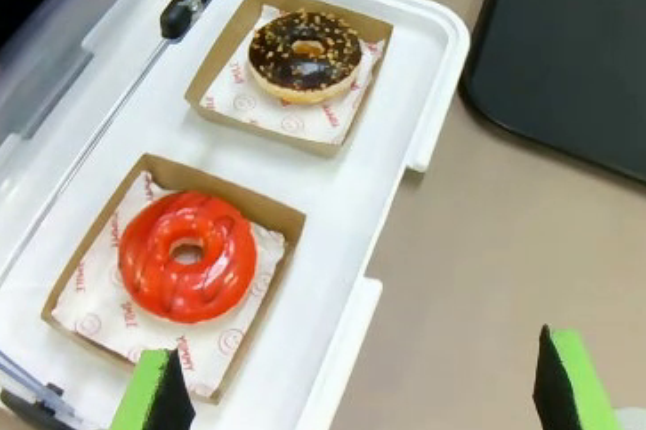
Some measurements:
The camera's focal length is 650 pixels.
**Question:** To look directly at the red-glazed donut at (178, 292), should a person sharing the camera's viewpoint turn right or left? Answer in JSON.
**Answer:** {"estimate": "left"}

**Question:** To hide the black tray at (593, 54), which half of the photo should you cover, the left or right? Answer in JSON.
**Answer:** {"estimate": "right"}

